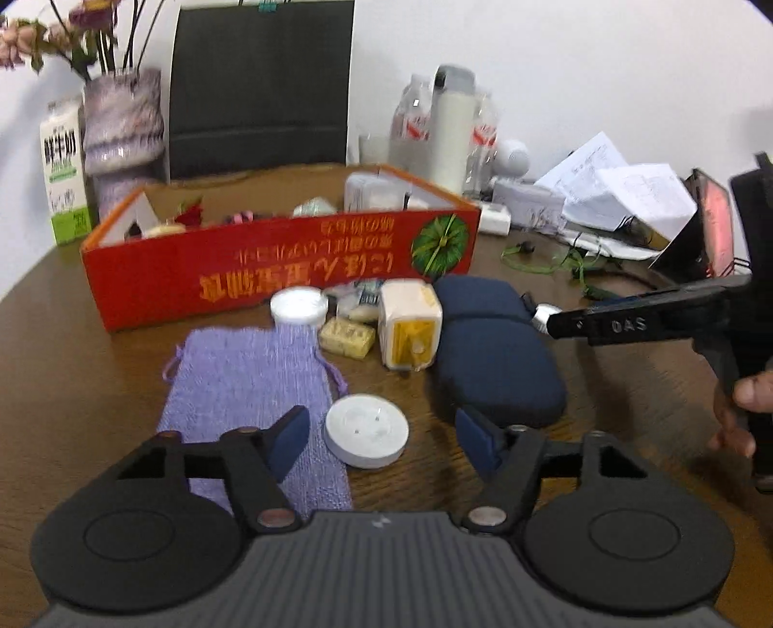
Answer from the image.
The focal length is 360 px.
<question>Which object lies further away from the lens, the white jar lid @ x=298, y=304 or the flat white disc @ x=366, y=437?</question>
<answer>the white jar lid</answer>
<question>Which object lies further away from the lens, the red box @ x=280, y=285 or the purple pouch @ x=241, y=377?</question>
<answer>the red box</answer>
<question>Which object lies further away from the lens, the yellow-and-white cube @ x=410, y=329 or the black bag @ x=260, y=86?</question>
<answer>the black bag</answer>
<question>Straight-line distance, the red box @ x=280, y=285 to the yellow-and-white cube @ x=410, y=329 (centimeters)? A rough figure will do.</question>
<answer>approximately 11 cm</answer>
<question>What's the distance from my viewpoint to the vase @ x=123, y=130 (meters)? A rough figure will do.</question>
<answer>approximately 0.34 m</answer>
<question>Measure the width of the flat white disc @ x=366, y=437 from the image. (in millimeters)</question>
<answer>approximately 40 mm</answer>
